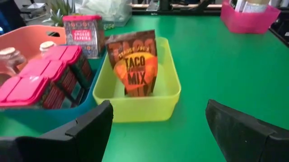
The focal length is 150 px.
closer to viewer the brown taco-mix pouch at pixel (136, 63) vs the spot at pixel (20, 66): The brown taco-mix pouch at pixel (136, 63).
the spot at pixel (213, 91) observed depth: 0.297 m.
closer one (the spot at pixel (159, 30), the spot at pixel (230, 52)): The spot at pixel (230, 52).
camera-to-spot at pixel (163, 130) distance: 0.238 m.
distance camera to the spot at pixel (78, 135): 0.060 m.
distance the brown taco-mix pouch at pixel (136, 63) to the spot at pixel (163, 130): 0.118 m.
3D distance between the spot at pixel (78, 135) and the spot at pixel (213, 91): 0.290 m.
